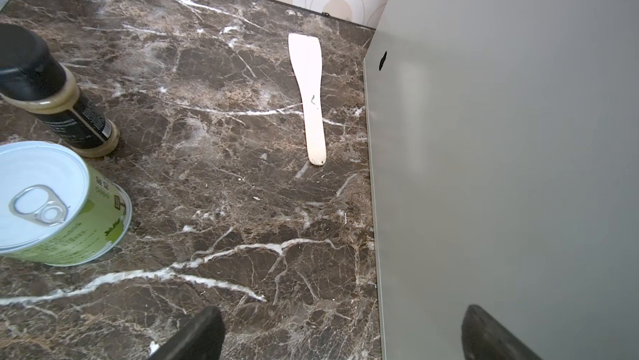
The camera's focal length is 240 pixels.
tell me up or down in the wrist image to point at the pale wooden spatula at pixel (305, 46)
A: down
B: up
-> B
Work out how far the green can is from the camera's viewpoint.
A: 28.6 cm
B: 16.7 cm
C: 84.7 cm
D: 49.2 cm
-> B
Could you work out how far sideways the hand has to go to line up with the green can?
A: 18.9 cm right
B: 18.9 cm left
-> B
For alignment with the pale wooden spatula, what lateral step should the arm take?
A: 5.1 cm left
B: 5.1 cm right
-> A
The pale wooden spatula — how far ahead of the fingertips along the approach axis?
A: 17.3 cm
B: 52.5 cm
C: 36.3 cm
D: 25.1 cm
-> C
